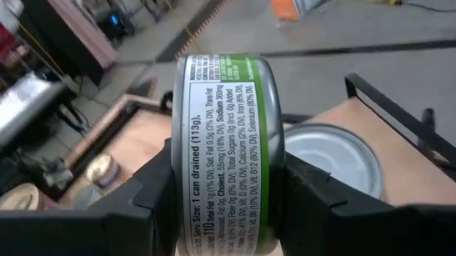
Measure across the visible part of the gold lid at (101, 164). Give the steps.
Actual size ~ 8.1 cm
Endpoints: (87, 179), (110, 156)
Size in the image = sqrt((110 - 87)**2 + (179 - 156)**2) = 33 px
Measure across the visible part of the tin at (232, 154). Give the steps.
Actual size ~ 3.5 cm
Endpoints: (172, 154), (283, 154)
Size in the image = 283 - 172 = 111 px
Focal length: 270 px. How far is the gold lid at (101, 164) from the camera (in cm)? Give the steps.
Distance = focal length * actual size / size in the image = 270 * 8.1 / 33 = 66.3 cm
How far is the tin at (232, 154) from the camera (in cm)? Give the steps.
Distance = focal length * actual size / size in the image = 270 * 3.5 / 111 = 8.5 cm
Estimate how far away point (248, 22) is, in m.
2.99
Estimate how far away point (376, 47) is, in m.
1.75
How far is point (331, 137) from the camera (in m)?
0.19
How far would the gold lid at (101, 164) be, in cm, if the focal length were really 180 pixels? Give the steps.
Distance = focal length * actual size / size in the image = 180 * 8.1 / 33 = 44.2 cm
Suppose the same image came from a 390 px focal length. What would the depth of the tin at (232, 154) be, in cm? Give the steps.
Distance = focal length * actual size / size in the image = 390 * 3.5 / 111 = 12.3 cm
